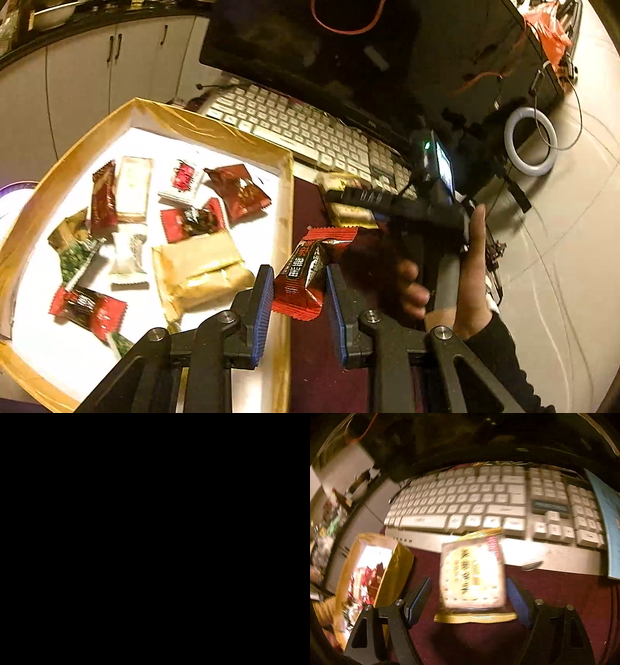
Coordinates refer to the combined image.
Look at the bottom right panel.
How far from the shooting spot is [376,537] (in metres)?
0.183

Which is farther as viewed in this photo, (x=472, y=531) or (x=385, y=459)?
(x=385, y=459)

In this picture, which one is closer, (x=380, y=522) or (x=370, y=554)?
(x=370, y=554)

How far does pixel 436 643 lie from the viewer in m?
0.101

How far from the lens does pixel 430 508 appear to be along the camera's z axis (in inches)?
7.01

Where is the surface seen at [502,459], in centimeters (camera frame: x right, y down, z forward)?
(6.1, -15.3, 16.4)

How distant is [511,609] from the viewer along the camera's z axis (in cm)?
9.6

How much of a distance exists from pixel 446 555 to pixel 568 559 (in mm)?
147

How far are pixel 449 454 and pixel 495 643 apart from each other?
297 mm

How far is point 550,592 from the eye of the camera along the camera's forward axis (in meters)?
0.097

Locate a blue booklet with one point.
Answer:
(608, 521)

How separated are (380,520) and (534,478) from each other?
1063mm

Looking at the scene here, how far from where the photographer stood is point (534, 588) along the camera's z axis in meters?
0.106

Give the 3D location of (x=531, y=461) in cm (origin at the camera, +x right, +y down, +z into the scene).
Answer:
(11.0, -14.4, 14.5)

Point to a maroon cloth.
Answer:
[552,587]

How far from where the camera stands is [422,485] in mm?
210

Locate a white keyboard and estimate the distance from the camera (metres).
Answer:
[484, 504], 0.147 metres

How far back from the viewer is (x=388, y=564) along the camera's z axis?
0.126 metres

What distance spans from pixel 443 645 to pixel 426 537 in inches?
6.11

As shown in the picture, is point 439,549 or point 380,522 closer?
point 439,549
